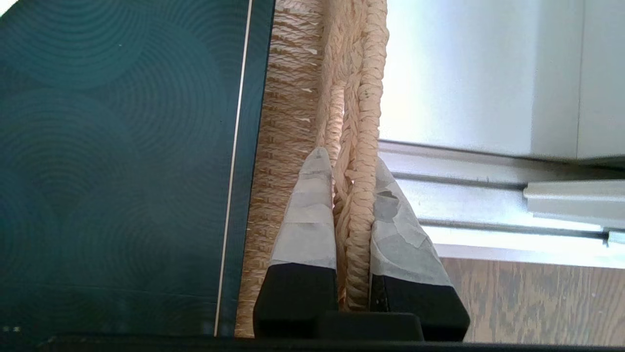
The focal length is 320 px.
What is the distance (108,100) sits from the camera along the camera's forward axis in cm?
18.3

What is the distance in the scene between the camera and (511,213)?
0.303 m

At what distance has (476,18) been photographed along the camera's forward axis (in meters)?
0.295

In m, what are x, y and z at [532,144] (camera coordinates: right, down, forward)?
(0.212, -0.031, 0.298)

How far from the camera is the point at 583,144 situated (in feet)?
0.925

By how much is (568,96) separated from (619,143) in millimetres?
67

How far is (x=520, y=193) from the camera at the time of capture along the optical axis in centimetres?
30.2

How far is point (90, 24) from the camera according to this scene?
0.179m

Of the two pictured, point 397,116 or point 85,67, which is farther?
point 397,116

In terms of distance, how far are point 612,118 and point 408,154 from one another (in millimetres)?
170

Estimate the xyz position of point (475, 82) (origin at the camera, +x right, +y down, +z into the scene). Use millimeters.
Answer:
(153, -89, 293)

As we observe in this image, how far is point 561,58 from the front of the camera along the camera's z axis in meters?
0.298

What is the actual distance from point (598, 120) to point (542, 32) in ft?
0.324

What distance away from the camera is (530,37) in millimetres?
301

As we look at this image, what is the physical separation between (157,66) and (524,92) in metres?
0.317

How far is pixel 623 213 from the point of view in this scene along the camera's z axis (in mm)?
221

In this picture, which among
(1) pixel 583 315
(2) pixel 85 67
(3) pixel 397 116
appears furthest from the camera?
(1) pixel 583 315

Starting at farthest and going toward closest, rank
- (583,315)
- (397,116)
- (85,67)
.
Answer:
(583,315) > (397,116) > (85,67)

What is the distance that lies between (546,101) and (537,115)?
0.053 ft

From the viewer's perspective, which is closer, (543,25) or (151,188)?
(151,188)

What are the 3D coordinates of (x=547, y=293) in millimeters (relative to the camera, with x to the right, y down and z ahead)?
(291, 144, 384)

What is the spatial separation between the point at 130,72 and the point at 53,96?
0.046 m

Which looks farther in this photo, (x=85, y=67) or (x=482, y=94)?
(x=482, y=94)
